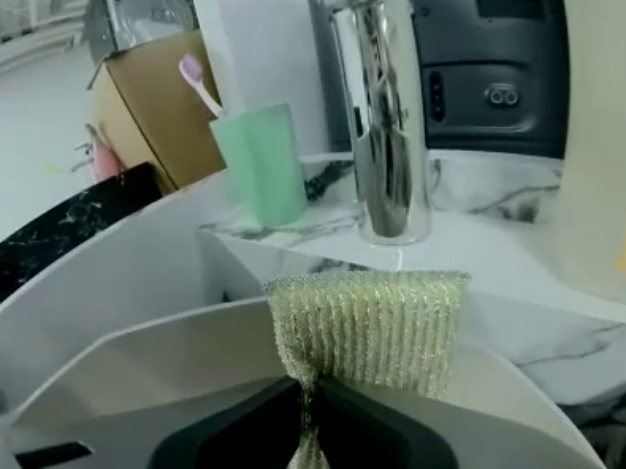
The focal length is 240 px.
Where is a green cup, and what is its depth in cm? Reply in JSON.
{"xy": [259, 148], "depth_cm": 17.0}
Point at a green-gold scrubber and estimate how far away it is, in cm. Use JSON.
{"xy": [368, 328], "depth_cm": 10.6}
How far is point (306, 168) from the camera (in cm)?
21.6
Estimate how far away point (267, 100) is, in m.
0.564
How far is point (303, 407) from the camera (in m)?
0.100
